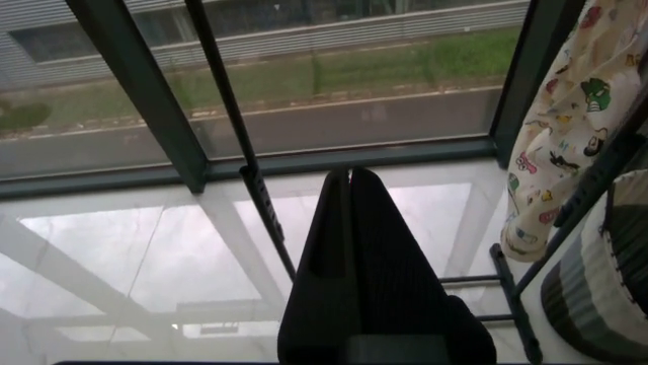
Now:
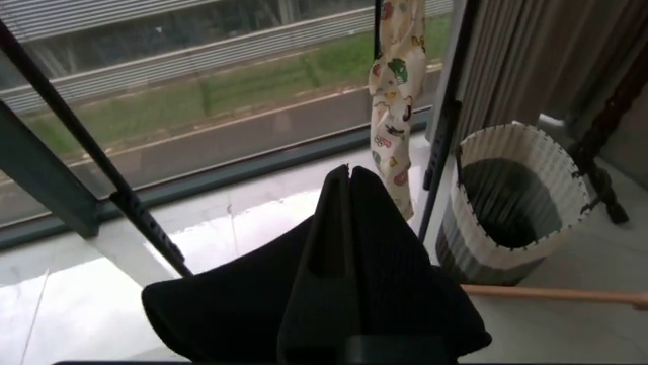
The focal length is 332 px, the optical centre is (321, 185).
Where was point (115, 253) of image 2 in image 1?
[214, 212]
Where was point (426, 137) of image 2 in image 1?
hidden
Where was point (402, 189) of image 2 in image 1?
[545, 227]
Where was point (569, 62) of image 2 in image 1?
out of view
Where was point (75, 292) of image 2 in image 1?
[176, 240]
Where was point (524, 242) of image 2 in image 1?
out of view
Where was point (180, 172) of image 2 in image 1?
[281, 149]
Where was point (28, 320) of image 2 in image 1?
[139, 254]
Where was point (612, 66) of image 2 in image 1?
out of view
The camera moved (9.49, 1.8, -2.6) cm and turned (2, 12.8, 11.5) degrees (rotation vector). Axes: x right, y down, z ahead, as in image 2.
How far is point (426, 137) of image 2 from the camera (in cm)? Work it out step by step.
Same point in image 1: hidden, so can't triangulate
Estimated depth ≈ 159.0 cm
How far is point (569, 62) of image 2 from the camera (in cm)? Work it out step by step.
Same point in image 1: out of view, so can't triangulate
Estimated depth ≈ 141.2 cm
